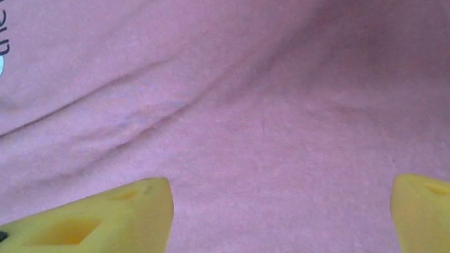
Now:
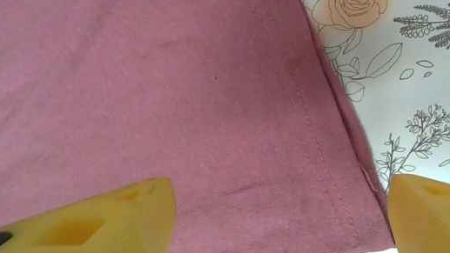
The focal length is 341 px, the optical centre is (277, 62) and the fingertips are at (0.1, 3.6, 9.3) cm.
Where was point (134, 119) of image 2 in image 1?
[287, 175]
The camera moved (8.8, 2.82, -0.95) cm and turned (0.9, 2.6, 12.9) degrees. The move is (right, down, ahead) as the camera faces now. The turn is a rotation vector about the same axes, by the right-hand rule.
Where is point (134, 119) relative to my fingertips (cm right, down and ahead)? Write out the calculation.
Match in image 1: (287, 175)
Lens distortion: small
Without the rotation = (287, 175) rotated by (-0.9, -2.6, -12.9) degrees = (297, 177)
Disparity in x = 297 - 134 = 163 px
Pixels from centre = 297 - 277 = 20 px
Depth = (focal length * move right - pixels from centre * move ahead) / disparity = (341 * 8.8 - 20 * (-0.95)) / 163 = (3000.8 - (-19)) / 163 = 3019.8 / 163 = 18.5 cm
Right of the camera = (x - centre x) * depth / focal length = (134 - 277) * 18.5 / 341 = -7.8 cm
Down from the camera = (y - centre y) * depth / focal length = (119 - 62) * 18.5 / 341 = 3.1 cm
Offset = (right, down, depth) - fingertips = (-7.8, 3.1, 18.5) - (0.1, 3.6, 9.3) = (-7.9, -0.5, 9.2) cm
Between the fingers? no
